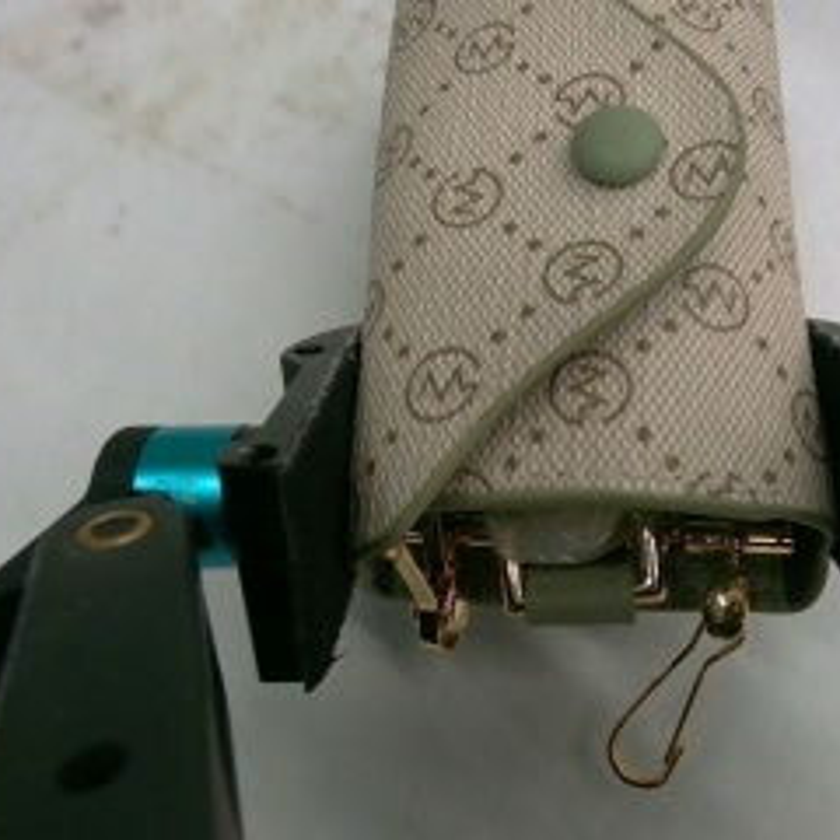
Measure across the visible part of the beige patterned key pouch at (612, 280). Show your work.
Physical size ≈ 5.2 cm
Endpoints: (372, 280), (796, 280)
Apparent size = 796 − 372 = 424 px
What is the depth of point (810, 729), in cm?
10.7
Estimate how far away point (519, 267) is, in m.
0.09
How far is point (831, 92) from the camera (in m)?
0.16
